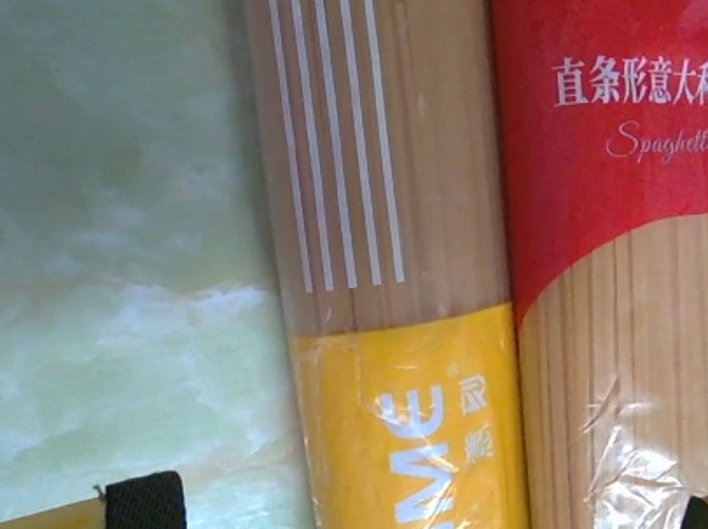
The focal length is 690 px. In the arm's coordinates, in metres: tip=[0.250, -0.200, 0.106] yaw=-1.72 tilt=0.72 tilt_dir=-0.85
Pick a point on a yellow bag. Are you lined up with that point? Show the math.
Yellow bag: pixel (388, 377)
Spot straight below the gripper: (250, 389)
Error right in the picture ≈ 0.026 m
Error up in the picture ≈ 0.006 m
Picture right, in the arm's axes = (cos(yaw), sin(yaw)) = (cos(-1.72), sin(-1.72)) = (-0.149, -0.989)
Picture up, in the arm's axes = (-sin(yaw), cos(yaw)) = (0.989, -0.149)
Move = error right × picture right + error up × picture up = 0.026 × (-0.149, -0.989) + 0.006 × (0.989, -0.149) = (0.002, -0.027) m
Target = tip + move = (0.250, -0.200) + (0.002, -0.027) = (0.252, -0.227) m
Length of the move = √(0.002² + (-0.027)²) = 0.027 m
Lined up (within 0.02 m)? 0.027 ≥ 0.02, so no
